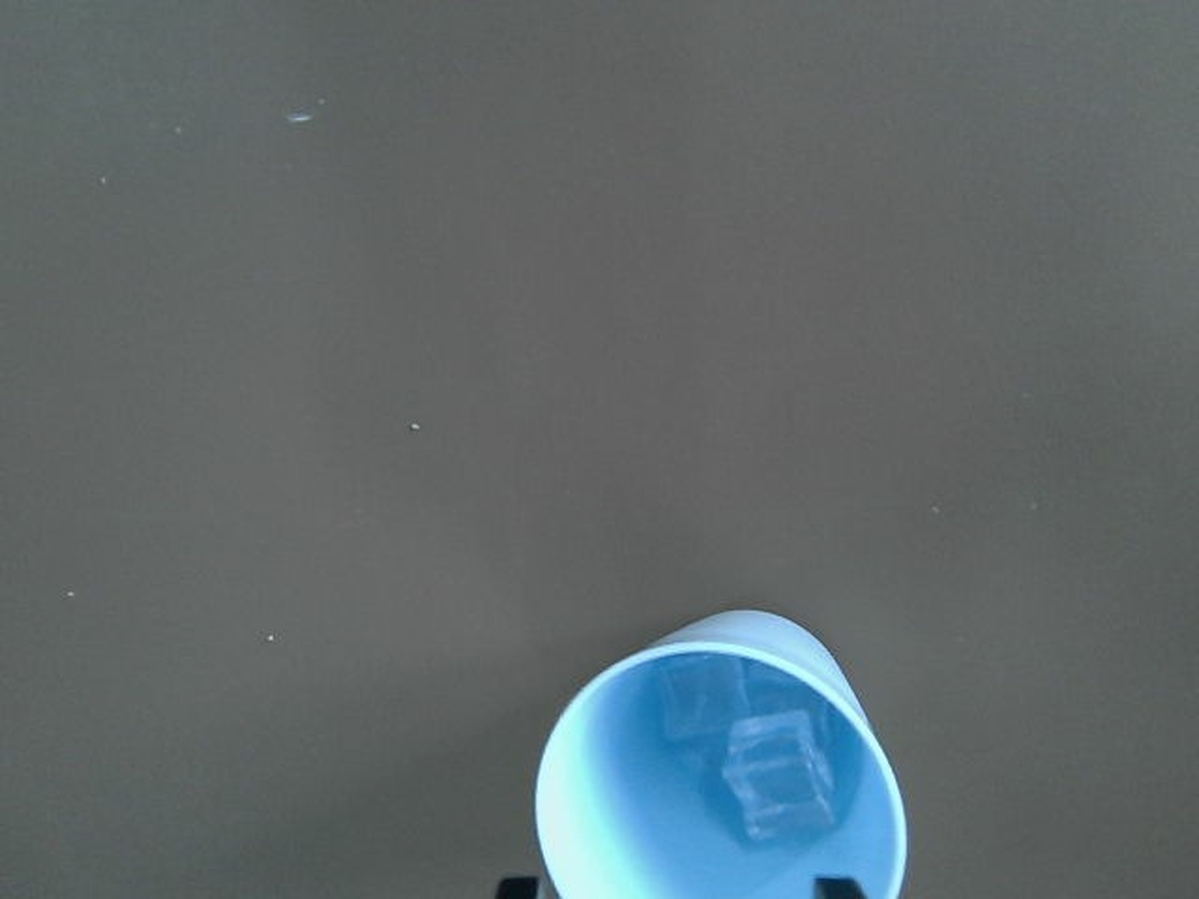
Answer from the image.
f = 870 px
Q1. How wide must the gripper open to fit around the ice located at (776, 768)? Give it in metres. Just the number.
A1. 0.031

